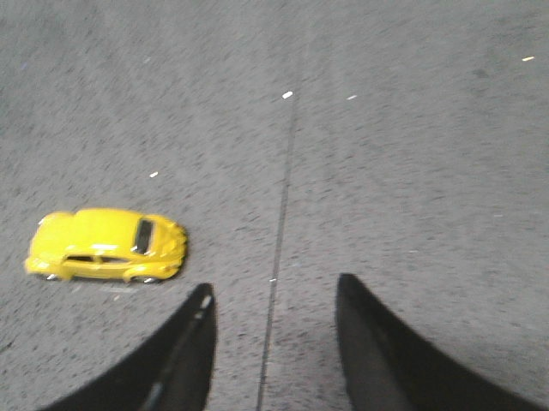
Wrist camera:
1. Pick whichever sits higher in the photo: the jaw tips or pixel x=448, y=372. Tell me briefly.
The jaw tips are higher in the photo.
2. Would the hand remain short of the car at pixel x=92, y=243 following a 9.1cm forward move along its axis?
yes
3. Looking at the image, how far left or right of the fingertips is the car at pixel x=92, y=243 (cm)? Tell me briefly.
From here, 12.1cm to the left.
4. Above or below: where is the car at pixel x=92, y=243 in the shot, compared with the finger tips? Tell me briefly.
In the shot, the car at pixel x=92, y=243 is above the finger tips.
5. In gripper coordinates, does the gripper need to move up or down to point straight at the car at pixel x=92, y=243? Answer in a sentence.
You'd move down.
